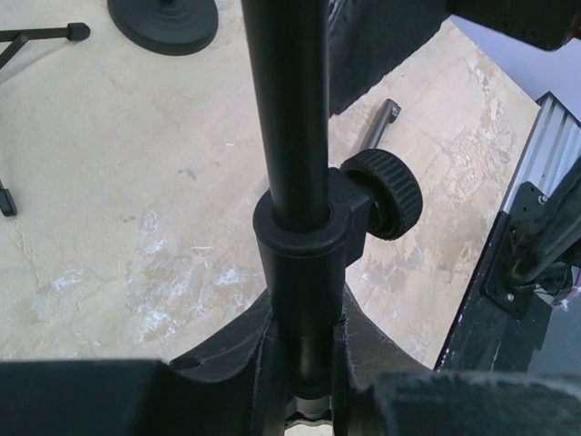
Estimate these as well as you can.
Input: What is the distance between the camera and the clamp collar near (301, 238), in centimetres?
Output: ~7.1 centimetres
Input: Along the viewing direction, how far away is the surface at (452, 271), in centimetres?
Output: ~46.1 centimetres
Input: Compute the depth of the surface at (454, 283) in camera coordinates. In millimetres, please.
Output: ~456 millimetres
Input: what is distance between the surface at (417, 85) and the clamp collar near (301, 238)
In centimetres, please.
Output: ~53.0 centimetres
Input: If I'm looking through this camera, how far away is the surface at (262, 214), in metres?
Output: ~0.074 metres
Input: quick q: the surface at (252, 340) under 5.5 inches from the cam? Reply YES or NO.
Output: YES
